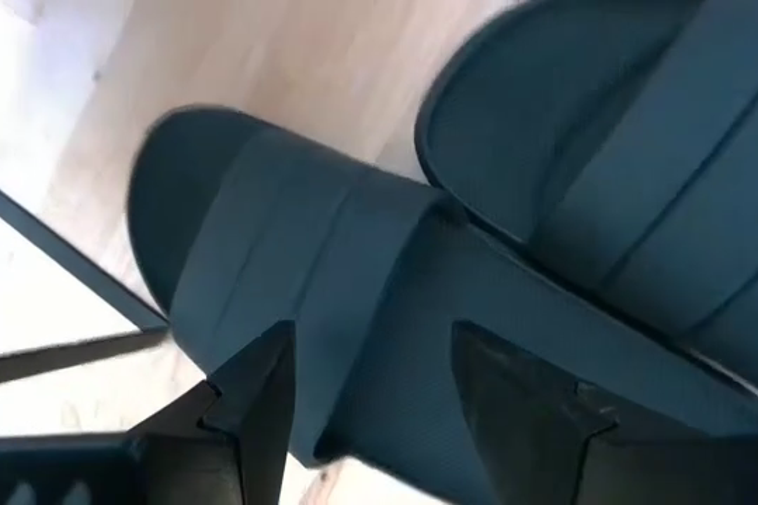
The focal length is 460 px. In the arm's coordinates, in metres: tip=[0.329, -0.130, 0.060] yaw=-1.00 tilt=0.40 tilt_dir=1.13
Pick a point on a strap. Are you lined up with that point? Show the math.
Strap: pixel (719, 62)
Going straight down, the gripper lands at: (379, 329)
Error right in the image ≈ 0.081 m
Error up in the image ≈ 0.065 m
Image right, in the arm's axes = (cos(yaw), sin(yaw)) = (cos(-1.00), sin(-1.00)) = (0.540, -0.841)
Image up, in the arm's axes = (-sin(yaw), cos(yaw)) = (0.841, 0.540)
Move = error right * image right + error up * image up = 0.081 * (0.540, -0.841) + 0.065 * (0.841, 0.540) = (0.098, -0.033) m
New position = tip + move = (0.329, -0.130) + (0.098, -0.033) = (0.427, -0.163) m
Distance to move = sqrt(0.098^2 + (-0.033)^2) = 0.103 m
Lined up (within 0.02 m)? 0.103 >= 0.02, so no
